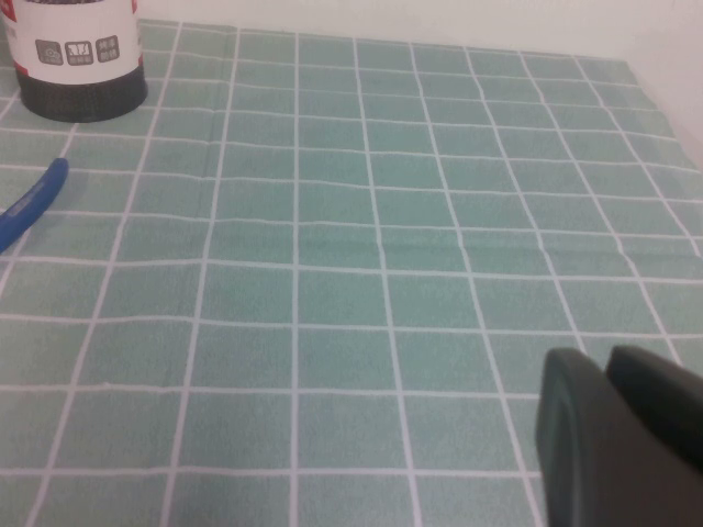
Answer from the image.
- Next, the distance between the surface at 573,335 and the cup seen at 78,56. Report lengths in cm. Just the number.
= 31.9
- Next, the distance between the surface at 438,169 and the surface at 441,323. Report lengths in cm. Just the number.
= 13.8
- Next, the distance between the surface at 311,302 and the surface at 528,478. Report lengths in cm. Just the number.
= 12.7
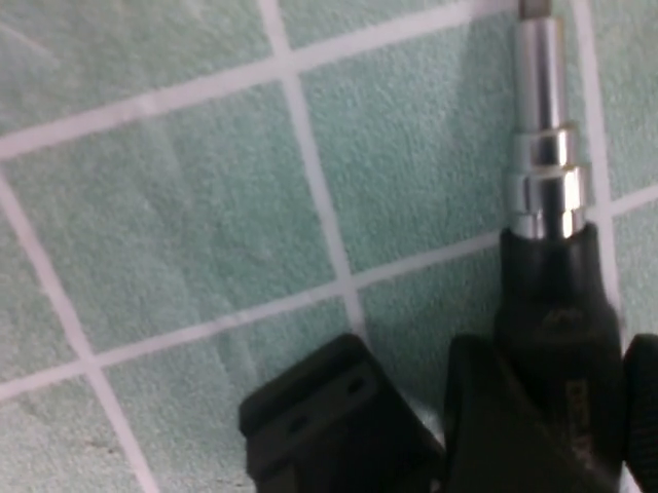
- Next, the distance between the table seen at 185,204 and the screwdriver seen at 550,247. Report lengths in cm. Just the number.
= 6.0
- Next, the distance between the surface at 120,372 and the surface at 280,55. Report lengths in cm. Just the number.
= 6.2
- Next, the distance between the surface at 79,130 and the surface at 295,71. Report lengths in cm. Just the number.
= 3.5
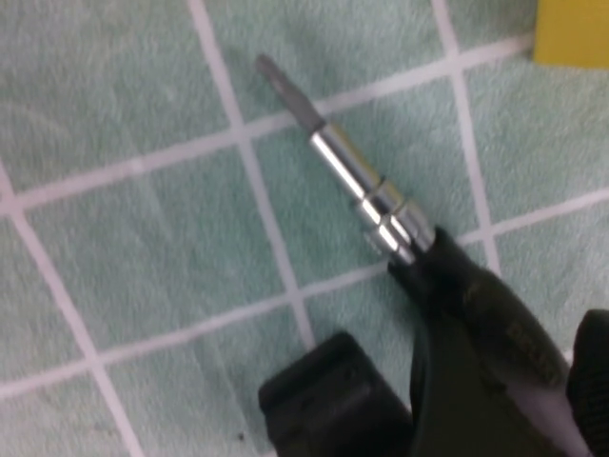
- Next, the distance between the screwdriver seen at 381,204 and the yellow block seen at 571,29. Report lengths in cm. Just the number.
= 4.8
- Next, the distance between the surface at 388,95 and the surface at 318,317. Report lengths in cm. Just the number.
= 5.2
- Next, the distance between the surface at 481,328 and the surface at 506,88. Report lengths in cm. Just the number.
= 5.3
